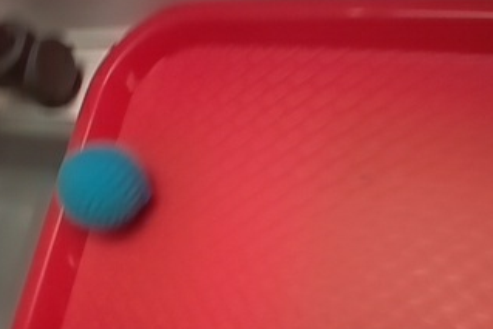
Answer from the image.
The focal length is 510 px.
Looking through the camera, the blue ball at (x=102, y=187) is about nine inches away.
